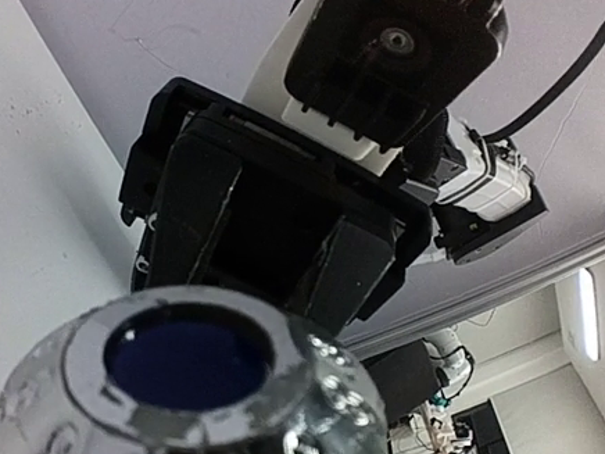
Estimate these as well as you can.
Question: Which is at less depth: the spot at pixel (376, 197) or the spot at pixel (484, 353)?
Answer: the spot at pixel (376, 197)

Question: Which has more distance from the camera: the spot at pixel (212, 172) or the spot at pixel (422, 428)?
Answer: the spot at pixel (422, 428)

Question: From where the camera is, is the spot at pixel (79, 250) the more distant one compared to the spot at pixel (443, 413)? Return a boolean.
Answer: false

